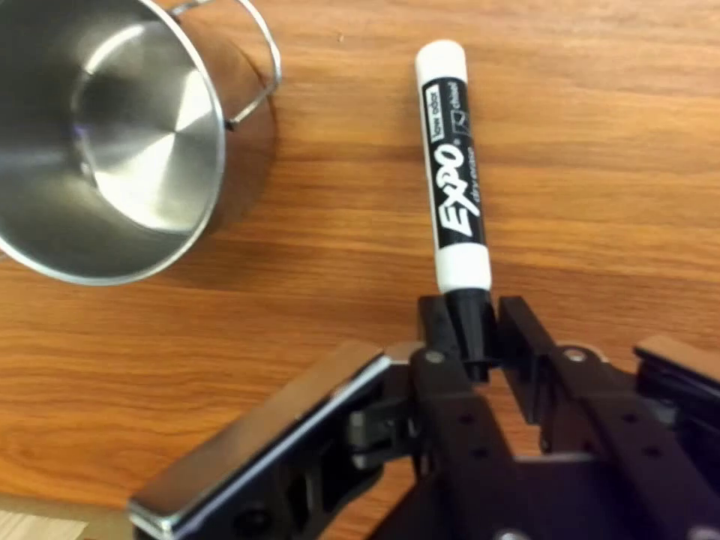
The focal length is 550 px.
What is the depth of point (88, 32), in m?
0.216
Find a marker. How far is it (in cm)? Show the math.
Location: (462, 256)
Edge pixels: (430, 203), (480, 198)
Size in pixels = sqrt((480 - 430)^2 + (203 - 198)^2) = 50 px
Real size: about 1.6 cm
Depth = focal length * real size / size in pixels = 550 * 1.6 / 50 = 17.6 cm
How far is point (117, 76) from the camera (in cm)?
23.3
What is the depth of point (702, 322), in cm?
23.7
